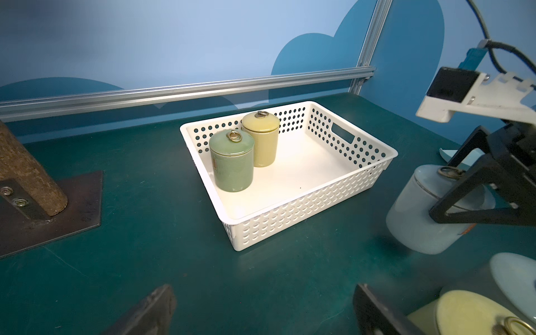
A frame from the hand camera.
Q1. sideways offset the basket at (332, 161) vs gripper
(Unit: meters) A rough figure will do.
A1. right 0.15 m

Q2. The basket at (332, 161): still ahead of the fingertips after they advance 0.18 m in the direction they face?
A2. yes

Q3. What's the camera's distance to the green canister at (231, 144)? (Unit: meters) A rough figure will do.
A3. ~0.30 m

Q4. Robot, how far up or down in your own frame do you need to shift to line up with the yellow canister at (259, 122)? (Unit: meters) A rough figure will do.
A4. up 0.02 m

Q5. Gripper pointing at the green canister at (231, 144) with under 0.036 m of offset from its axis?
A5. no

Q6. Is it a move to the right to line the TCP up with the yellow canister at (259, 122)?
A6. no

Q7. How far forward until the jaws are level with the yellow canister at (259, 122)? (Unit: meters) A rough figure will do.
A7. ~0.30 m

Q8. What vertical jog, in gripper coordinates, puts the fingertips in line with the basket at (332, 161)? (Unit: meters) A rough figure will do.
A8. down 0.07 m

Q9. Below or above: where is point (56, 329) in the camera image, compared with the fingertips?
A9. below

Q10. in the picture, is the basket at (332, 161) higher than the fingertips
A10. yes

